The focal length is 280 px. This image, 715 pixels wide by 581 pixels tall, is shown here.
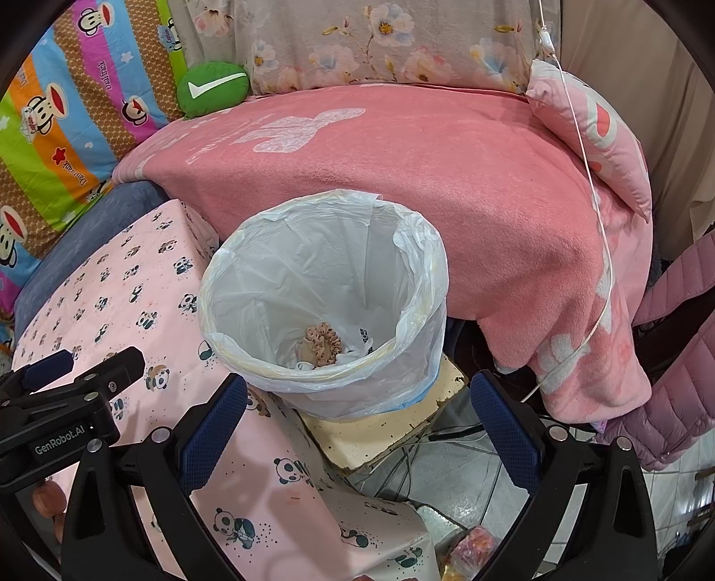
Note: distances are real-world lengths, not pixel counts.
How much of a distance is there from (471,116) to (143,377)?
2.249ft

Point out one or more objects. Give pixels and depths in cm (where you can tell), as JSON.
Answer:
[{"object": "pink blanket", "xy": [424, 178], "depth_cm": 30.8}, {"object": "pink pillow", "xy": [595, 128]}, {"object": "white cord", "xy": [603, 233]}, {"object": "white plastic bag", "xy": [321, 285], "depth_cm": 43.9}, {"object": "beige scrunchie-like ring", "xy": [323, 344]}, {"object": "wrapper", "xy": [469, 545]}]

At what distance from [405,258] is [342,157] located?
18.8 centimetres

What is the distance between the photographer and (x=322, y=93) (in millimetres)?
715

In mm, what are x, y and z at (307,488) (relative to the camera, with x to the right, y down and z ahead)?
(-36, 131, 159)

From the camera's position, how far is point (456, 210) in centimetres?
29.9

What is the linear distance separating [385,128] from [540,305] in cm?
38.3

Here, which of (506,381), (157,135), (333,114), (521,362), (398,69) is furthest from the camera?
(157,135)

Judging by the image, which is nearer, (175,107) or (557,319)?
(557,319)

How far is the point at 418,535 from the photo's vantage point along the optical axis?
16.2 cm

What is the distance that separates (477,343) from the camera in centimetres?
48.6

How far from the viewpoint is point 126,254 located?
35.3 centimetres

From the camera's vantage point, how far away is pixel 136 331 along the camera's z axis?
247 mm

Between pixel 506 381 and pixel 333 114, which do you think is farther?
pixel 333 114

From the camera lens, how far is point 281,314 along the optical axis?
412 mm

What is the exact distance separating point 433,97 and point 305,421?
0.779 meters

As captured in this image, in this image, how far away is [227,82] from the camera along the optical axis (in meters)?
0.837

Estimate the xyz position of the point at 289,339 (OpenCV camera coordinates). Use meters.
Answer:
(-0.111, 0.062, 0.429)
